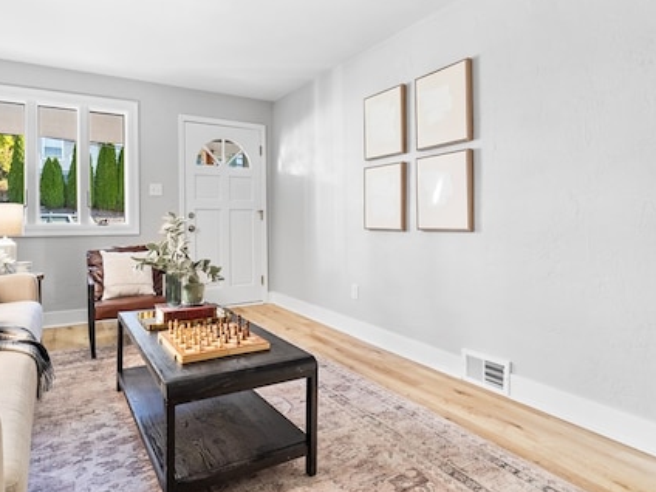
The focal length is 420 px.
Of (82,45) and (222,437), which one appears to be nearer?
(222,437)

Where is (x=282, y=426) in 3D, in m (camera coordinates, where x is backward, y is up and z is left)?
(-1.71, -0.73, 0.20)

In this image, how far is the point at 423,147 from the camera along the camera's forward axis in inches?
113

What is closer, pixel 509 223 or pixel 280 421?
pixel 280 421

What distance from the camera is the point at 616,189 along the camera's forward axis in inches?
81.9

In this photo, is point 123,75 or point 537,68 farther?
point 123,75

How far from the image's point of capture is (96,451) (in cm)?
168

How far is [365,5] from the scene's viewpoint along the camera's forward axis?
2705mm

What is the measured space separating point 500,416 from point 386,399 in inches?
21.7

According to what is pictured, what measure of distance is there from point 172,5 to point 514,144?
224cm

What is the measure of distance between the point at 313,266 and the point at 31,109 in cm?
294

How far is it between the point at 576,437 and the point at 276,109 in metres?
3.96

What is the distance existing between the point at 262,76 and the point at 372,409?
310 cm

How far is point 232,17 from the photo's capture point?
9.04ft

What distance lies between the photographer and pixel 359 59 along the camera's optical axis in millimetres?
3466

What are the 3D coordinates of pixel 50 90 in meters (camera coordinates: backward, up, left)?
(-3.42, 1.39, 2.49)

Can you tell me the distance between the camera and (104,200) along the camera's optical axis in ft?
12.4

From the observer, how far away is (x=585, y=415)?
86.4 inches

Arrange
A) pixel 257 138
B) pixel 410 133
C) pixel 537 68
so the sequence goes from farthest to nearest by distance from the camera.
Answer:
pixel 257 138, pixel 410 133, pixel 537 68

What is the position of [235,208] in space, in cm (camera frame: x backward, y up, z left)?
(-456, 43, 105)

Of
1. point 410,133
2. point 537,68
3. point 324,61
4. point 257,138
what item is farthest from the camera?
point 257,138

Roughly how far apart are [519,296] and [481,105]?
111cm

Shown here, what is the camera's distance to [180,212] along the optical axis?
13.6ft
